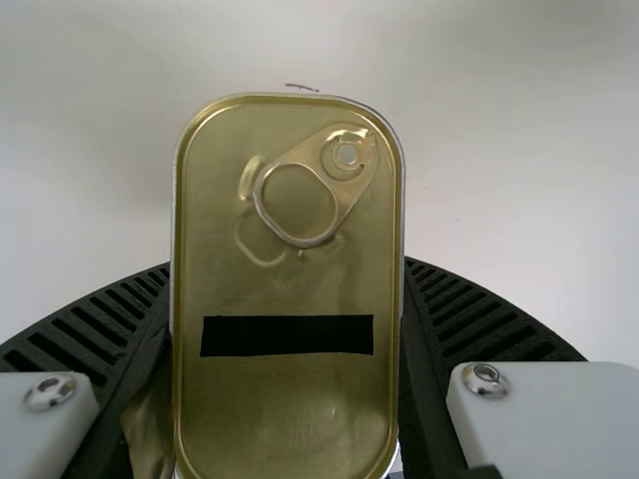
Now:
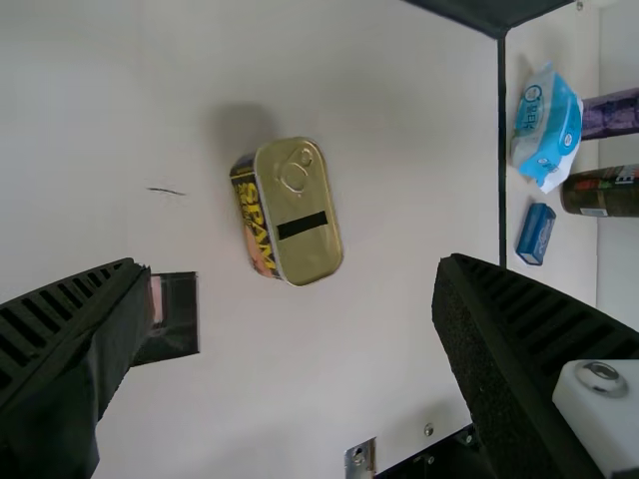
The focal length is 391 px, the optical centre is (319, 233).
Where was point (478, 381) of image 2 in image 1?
on the gripper
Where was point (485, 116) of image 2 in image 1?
out of view
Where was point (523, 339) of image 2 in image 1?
on the gripper
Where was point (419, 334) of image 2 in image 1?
[605, 283]
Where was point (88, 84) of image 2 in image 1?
out of view
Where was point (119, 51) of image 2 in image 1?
out of view
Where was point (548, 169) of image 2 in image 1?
out of view
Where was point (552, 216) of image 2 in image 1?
out of view
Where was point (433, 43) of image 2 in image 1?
out of view
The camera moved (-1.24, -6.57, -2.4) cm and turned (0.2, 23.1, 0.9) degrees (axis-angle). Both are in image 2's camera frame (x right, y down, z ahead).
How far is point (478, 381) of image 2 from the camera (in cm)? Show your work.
Same point in image 1: it moves with the camera, so can't triangulate
Depth by eye: about 8.4 cm
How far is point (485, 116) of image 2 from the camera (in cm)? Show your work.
Same point in image 1: out of view, so can't triangulate
Depth by eye: about 45.9 cm
